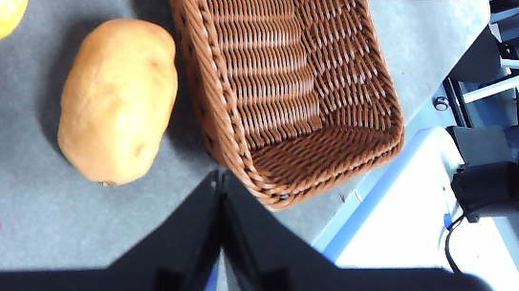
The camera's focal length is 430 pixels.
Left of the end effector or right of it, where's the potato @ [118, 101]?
left

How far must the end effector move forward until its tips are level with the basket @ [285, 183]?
4.4 in

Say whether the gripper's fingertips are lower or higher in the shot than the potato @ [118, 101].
lower

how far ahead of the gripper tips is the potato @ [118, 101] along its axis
3.4 in

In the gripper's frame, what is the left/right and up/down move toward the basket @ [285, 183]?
right 1.5 in, down 2.7 in

